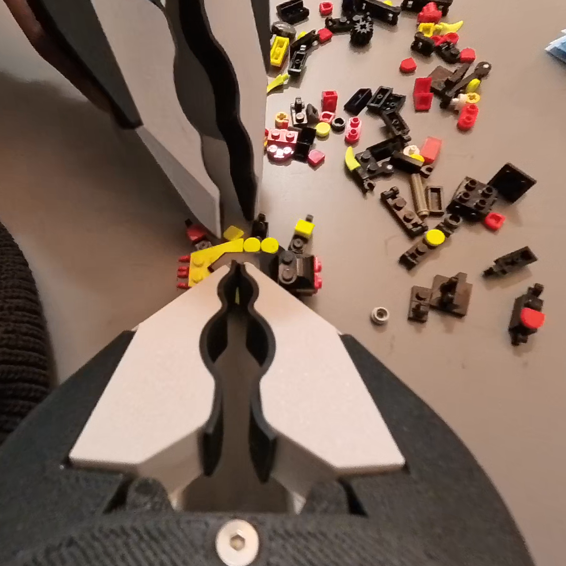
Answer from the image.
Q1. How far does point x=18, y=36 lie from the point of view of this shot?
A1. 9.3 inches

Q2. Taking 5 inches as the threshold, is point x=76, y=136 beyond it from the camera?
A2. yes

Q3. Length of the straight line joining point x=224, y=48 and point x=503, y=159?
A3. 6.1 inches

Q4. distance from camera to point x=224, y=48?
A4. 5.7 inches

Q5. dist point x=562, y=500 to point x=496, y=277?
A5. 3.7 inches

